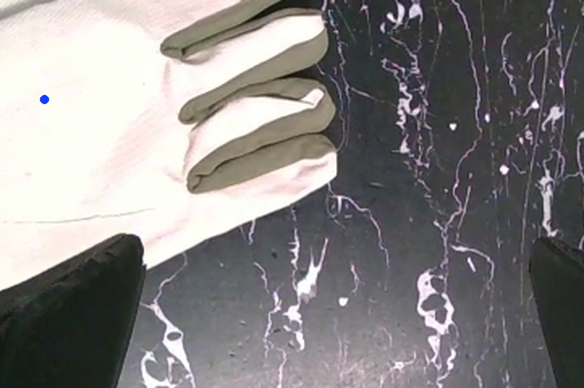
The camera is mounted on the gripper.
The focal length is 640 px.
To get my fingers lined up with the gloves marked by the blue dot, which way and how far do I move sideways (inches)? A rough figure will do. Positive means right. -5
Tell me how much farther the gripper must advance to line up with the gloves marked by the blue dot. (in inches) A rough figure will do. 5
